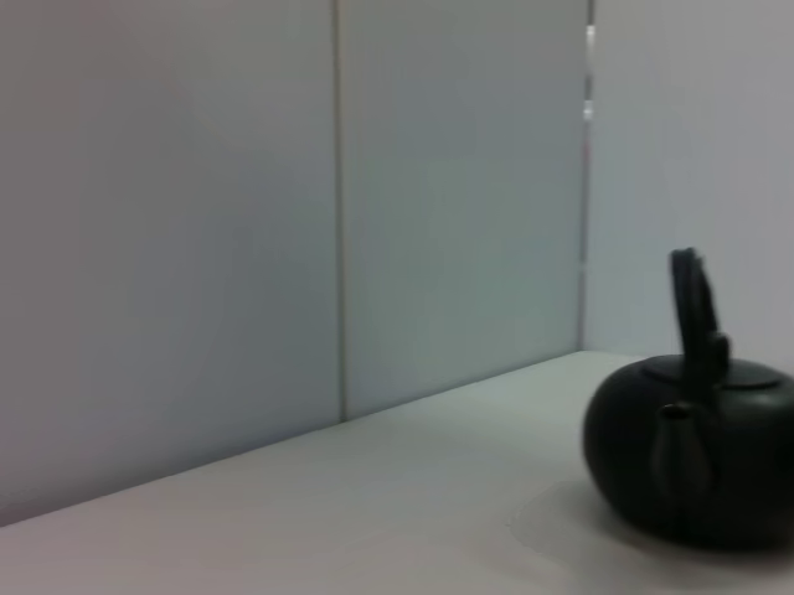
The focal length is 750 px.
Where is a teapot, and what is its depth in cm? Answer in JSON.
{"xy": [690, 430], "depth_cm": 33.5}
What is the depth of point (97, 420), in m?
0.476
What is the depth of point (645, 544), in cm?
41.1
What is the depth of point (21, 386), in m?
0.441
